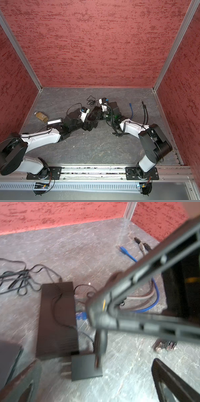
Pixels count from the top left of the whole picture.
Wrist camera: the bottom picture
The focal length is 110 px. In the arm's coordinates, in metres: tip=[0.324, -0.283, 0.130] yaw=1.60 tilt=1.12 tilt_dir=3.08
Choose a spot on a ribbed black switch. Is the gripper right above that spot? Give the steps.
Ribbed black switch: pixel (57, 319)
Where the gripper would land: (83, 377)
Offset right in the picture ≈ -0.054 m
Offset up in the picture ≈ 0.084 m
Picture right, in the arm's axes = (cos(yaw), sin(yaw)) = (cos(1.60), sin(1.60)) = (-0.029, 1.000)
Picture up, in the arm's axes = (-sin(yaw), cos(yaw)) = (-1.000, -0.029)
Move = offset right × picture right + offset up × picture up = -0.054 × (-0.029, 1.000) + 0.084 × (-1.000, -0.029) = (-0.082, -0.056) m
Target = tip + move = (0.324, -0.283) + (-0.082, -0.056) = (0.242, -0.339) m
Distance to move = √((-0.082)² + (-0.056)²) = 0.099 m
Lined up (within 0.02 m)? 0.099 ≥ 0.02, so no
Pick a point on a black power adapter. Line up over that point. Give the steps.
Black power adapter: pixel (86, 366)
Where the gripper would land: (83, 377)
Offset right in the picture ≈ 0.003 m
Offset up in the picture ≈ 0.014 m
Picture right, in the arm's axes = (cos(yaw), sin(yaw)) = (cos(1.60), sin(1.60)) = (-0.029, 1.000)
Picture up, in the arm's axes = (-sin(yaw), cos(yaw)) = (-1.000, -0.029)
Move = offset right × picture right + offset up × picture up = 0.003 × (-0.029, 1.000) + 0.014 × (-1.000, -0.029) = (-0.014, 0.003) m
Target = tip + move = (0.324, -0.283) + (-0.014, 0.003) = (0.310, -0.280) m
Distance to move = √((-0.014)² + 0.003²) = 0.014 m
Lined up already (within 0.02 m)? 0.014 < 0.02, so yes
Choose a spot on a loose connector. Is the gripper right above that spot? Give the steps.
Loose connector: pixel (164, 345)
Where the gripper would land: (83, 377)
Offset right in the picture ≈ 0.172 m
Offset up in the picture ≈ 0.055 m
Picture right, in the arm's axes = (cos(yaw), sin(yaw)) = (cos(1.60), sin(1.60)) = (-0.029, 1.000)
Picture up, in the arm's axes = (-sin(yaw), cos(yaw)) = (-1.000, -0.029)
Move = offset right × picture right + offset up × picture up = 0.172 × (-0.029, 1.000) + 0.055 × (-1.000, -0.029) = (-0.060, 0.170) m
Target = tip + move = (0.324, -0.283) + (-0.060, 0.170) = (0.264, -0.113) m
Distance to move = √((-0.060)² + 0.170²) = 0.180 m
Lined up (within 0.02 m)? 0.180 ≥ 0.02, so no
